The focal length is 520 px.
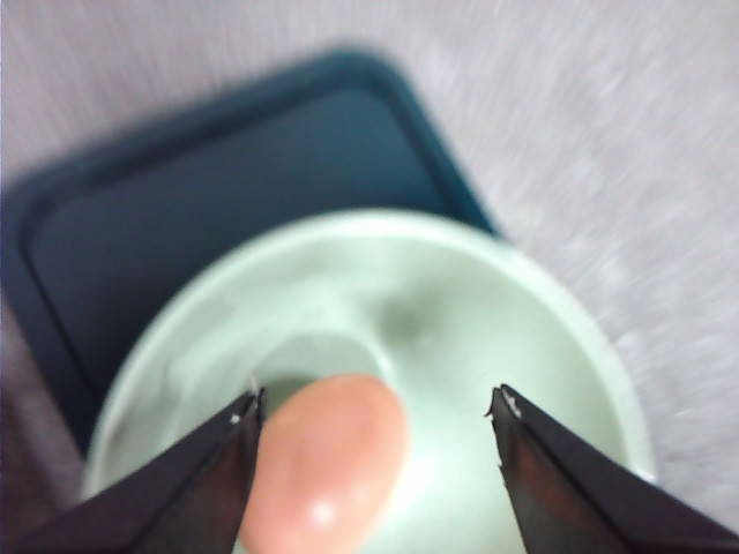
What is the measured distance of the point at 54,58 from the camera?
205 millimetres

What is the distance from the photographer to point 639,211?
0.763 ft

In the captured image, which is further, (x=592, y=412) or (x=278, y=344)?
(x=278, y=344)

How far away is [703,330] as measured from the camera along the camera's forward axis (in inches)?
8.81

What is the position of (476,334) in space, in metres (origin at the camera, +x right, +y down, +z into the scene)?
(0.030, 0.019, 0.172)

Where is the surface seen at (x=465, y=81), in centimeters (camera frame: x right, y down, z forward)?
(3.6, -8.7, 23.4)

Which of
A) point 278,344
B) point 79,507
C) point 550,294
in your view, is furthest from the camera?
point 278,344

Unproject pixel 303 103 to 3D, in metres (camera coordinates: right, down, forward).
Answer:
(-0.033, -0.070, 0.214)

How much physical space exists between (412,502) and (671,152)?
0.630 ft

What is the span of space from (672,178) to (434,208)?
0.114 meters

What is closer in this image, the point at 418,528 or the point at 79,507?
the point at 79,507

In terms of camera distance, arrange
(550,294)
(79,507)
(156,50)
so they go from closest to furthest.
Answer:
(79,507), (550,294), (156,50)

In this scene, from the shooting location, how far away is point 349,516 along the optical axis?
0.539ft

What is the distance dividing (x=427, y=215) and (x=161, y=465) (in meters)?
0.146

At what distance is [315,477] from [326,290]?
58 mm

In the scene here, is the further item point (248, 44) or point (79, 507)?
point (248, 44)

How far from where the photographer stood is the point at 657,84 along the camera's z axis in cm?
25.1

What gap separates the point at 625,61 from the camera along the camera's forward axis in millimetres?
251

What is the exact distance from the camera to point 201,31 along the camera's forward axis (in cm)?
21.9

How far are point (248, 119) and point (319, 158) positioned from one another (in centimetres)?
3.1

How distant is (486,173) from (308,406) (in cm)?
12.3

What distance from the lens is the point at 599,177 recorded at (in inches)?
9.20

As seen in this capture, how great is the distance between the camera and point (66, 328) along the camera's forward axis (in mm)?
180
